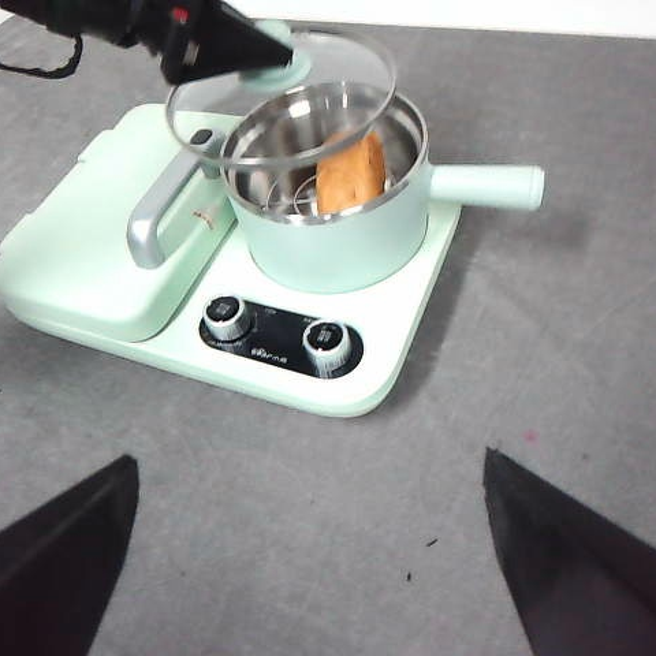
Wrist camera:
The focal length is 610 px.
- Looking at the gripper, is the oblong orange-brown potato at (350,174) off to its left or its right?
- Right, that's it.
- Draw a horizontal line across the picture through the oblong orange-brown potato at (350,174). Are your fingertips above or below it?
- In the picture, the fingertips are below the oblong orange-brown potato at (350,174).
